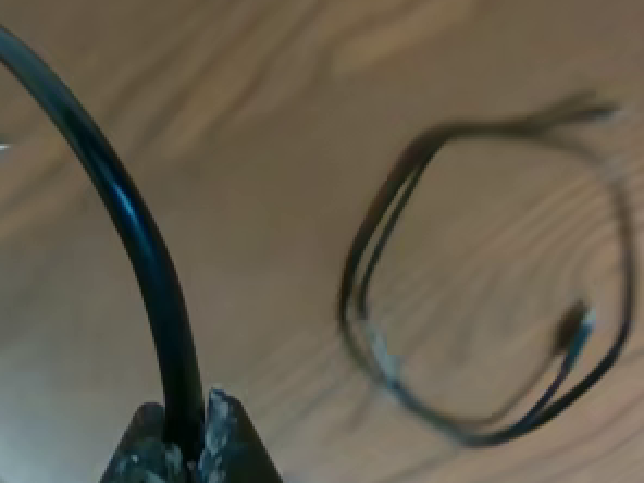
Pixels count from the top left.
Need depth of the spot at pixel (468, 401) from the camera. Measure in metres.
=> 0.436 meters
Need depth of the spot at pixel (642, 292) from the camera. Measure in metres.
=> 0.485 meters
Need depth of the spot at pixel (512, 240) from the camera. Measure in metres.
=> 0.447 meters
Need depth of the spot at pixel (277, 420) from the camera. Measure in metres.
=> 0.388 meters
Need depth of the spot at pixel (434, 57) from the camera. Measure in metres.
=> 0.425 meters
